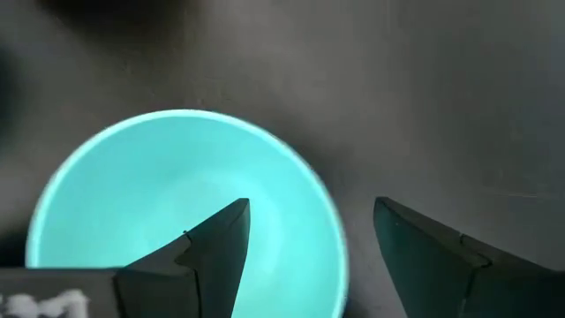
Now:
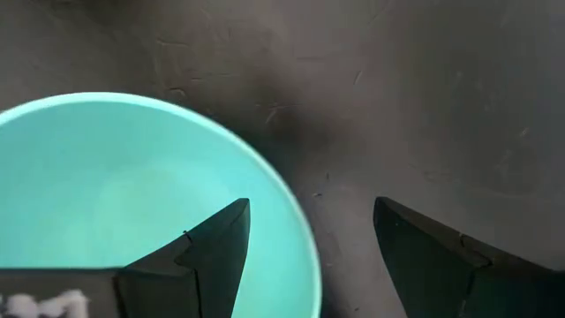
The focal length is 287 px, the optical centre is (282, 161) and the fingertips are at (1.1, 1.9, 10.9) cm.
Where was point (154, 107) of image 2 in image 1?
[213, 118]
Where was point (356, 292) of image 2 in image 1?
[376, 292]
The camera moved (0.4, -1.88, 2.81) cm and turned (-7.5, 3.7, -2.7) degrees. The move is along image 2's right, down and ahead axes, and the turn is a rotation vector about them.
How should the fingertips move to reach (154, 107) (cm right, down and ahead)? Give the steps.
In image 1: (213, 118)
Lens distortion: small
Without the rotation = (213, 118) rotated by (7.5, -3.7, 2.7) degrees = (194, 74)
Disparity in x = 194 - 154 = 40 px
Pixels from centre = 194 - 282 = -88 px
Depth = (focal length * move right - pixels from centre * move ahead) / disparity = (287 * 0.4 - (-88) * 2.81) / 40 = (114.8 - (-247.28)) / 40 = 362.08 / 40 = 9.1 cm
Right of the camera = (x - centre x) * depth / focal length = (154 - 282) * 9.1 / 287 = -4.1 cm
Down from the camera = (y - centre y) * depth / focal length = (107 - 161) * 9.1 / 287 = -1.7 cm
From the fingertips = (right, down, depth) - fingertips = (-4.1, -1.7, 9.1) - (1.1, 1.9, 10.9) = (-5.2, -3.6, -1.8) cm
Between the fingers? no
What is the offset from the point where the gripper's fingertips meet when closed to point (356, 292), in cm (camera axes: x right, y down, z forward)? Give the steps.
In image 1: (376, 292)
Lens distortion: small
Without the rotation = (376, 292) rotated by (7.5, -3.7, 2.7) degrees = (347, 251)
Disparity in y = 251 - 292 = -41 px
Pixels from centre = 251 - 161 = 90 px
Depth = (focal length * move down - pixels from centre * move ahead) / disparity = (287 * (-1.88) - 90 * 2.81) / (-41) = (-539.56 - 252.9) / (-41) = -792.46 / (-41) = 19.3 cm
Right of the camera = (x - centre x) * depth / focal length = (356 - 282) * 19.3 / 287 = 5.0 cm
Down from the camera = (y - centre y) * depth / focal length = (292 - 161) * 19.3 / 287 = 8.8 cm
From the fingertips = (right, down, depth) - fingertips = (5.0, 8.8, 19.3) - (1.1, 1.9, 10.9) = (3.9, 6.9, 8.4) cm
Between the fingers? no
